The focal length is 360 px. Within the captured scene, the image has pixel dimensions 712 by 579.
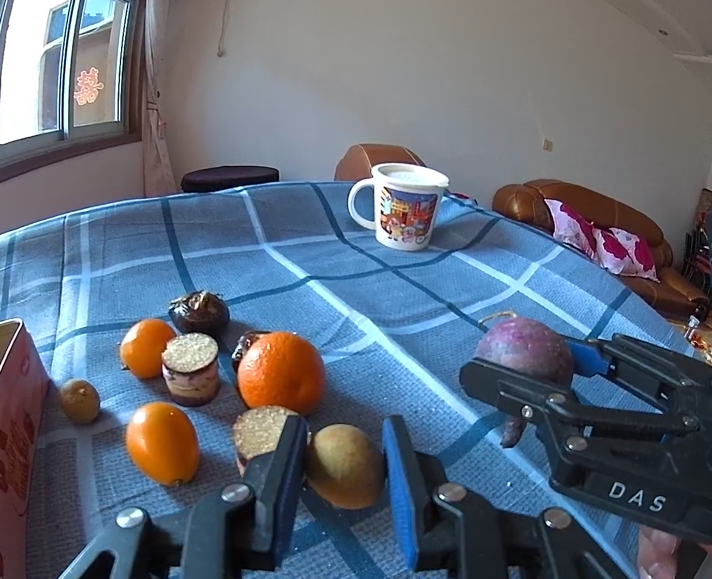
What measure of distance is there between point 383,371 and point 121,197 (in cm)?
219.3

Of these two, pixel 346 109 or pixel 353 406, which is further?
pixel 346 109

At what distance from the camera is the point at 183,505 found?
12.3 centimetres

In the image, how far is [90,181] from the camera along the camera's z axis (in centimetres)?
140.6

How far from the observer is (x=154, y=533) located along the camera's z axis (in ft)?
0.183

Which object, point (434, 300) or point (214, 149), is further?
point (214, 149)

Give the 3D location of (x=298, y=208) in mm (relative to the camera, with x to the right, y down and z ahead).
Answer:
(-74, -108, 454)

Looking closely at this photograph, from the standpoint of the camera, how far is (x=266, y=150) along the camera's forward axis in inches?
91.11

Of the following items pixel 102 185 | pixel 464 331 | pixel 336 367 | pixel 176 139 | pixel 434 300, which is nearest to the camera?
pixel 336 367

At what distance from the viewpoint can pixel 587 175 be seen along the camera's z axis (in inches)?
99.23

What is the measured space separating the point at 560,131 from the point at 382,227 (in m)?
2.812

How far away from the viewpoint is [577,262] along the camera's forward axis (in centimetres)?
36.5

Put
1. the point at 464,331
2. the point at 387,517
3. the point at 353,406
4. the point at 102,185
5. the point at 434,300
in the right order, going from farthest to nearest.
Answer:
the point at 102,185
the point at 434,300
the point at 464,331
the point at 353,406
the point at 387,517

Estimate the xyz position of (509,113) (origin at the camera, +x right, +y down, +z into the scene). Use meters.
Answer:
(1.163, -1.377, 2.285)

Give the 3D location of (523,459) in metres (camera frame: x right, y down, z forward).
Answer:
(0.094, 0.091, 0.163)

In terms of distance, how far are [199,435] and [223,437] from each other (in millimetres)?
13

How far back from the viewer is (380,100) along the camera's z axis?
2217 mm

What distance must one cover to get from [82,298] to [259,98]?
2.348m

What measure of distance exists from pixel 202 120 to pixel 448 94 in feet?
5.705

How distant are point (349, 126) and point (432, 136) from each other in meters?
0.593

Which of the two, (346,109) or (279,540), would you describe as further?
(346,109)

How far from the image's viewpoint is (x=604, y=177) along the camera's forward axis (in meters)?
2.530

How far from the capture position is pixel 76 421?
0.143 m
